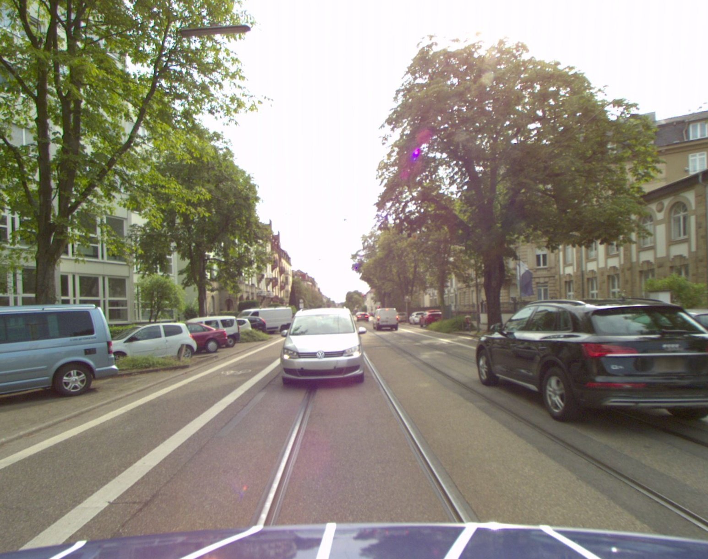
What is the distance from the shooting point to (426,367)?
12.1 meters

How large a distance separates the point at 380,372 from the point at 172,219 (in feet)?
47.0

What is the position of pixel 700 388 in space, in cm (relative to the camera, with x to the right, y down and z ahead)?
(303, 97, 377)

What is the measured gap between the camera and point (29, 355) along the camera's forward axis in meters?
7.84

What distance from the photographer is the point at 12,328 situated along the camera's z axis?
7774 millimetres

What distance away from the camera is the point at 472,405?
713 centimetres

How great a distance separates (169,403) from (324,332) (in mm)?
4707

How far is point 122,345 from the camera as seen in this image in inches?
528

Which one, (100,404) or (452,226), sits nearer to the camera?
(100,404)

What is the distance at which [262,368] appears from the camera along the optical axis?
12677 millimetres

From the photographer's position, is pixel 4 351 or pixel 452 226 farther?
pixel 452 226

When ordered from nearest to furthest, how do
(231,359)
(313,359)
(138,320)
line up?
(313,359) → (231,359) → (138,320)

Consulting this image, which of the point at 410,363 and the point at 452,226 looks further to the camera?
the point at 452,226

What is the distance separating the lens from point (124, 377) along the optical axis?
11.0 meters

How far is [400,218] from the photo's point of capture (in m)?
28.7

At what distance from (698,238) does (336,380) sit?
23806 mm

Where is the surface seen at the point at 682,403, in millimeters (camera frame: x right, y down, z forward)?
(2910, 1115, 3802)

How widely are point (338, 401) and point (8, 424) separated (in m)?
5.73

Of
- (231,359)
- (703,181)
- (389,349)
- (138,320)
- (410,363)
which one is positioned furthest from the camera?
(138,320)

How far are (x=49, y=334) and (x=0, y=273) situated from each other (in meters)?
10.3

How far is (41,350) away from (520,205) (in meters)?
19.3

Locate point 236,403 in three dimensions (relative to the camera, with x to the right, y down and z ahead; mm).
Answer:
(-2290, 2392, 7726)

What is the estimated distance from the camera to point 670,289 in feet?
57.7
